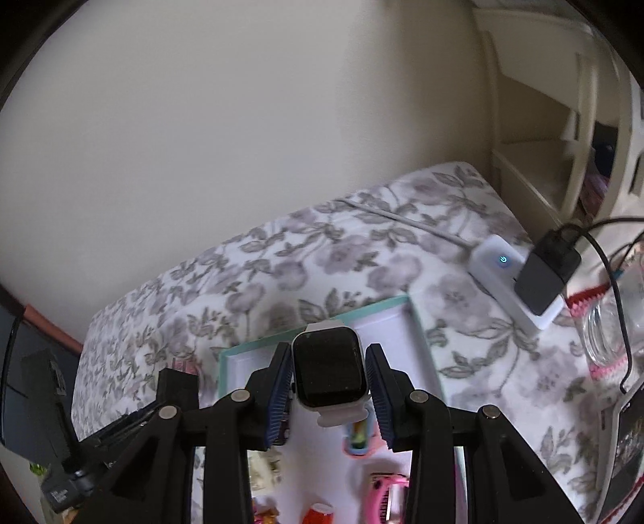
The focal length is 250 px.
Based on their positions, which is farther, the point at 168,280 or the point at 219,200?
the point at 168,280

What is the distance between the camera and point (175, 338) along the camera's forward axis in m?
0.370

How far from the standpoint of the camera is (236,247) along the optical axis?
43.4cm

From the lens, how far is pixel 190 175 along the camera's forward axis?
36.4cm

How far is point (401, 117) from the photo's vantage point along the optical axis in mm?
318

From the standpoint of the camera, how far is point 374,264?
0.305m

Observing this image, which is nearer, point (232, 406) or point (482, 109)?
point (232, 406)

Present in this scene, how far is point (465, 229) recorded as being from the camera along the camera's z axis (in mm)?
281

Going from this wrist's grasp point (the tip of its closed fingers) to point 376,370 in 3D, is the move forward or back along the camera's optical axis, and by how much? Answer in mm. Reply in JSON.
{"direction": "back", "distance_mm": 35}

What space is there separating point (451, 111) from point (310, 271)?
359mm

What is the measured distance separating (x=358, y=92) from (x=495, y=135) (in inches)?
10.22

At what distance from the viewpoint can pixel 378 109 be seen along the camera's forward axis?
308 mm

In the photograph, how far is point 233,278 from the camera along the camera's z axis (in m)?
0.391

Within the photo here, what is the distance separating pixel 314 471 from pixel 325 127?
45.0 centimetres

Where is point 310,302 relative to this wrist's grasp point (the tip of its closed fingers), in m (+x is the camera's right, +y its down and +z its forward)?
(-0.021, -0.014, 0.180)

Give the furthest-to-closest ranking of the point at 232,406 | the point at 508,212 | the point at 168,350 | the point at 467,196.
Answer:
1. the point at 168,350
2. the point at 467,196
3. the point at 508,212
4. the point at 232,406

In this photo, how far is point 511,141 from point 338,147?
333 millimetres

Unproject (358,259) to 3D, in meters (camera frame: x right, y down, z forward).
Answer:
(0.041, -0.032, 0.315)

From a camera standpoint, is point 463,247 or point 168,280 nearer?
point 463,247

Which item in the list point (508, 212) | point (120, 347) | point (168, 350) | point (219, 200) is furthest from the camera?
point (120, 347)

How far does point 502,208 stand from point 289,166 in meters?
0.338

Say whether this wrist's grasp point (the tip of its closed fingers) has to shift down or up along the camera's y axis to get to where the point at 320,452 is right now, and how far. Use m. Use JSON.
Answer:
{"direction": "down", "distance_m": 0.129}

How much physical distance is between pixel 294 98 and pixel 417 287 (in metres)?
0.318

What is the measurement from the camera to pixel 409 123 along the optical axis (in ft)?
1.065

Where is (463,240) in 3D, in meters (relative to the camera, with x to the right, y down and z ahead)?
(0.172, -0.056, 0.274)

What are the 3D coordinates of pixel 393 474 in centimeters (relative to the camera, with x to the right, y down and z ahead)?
(5.9, 16.8, 16.7)

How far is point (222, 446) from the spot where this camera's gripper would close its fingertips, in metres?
0.083
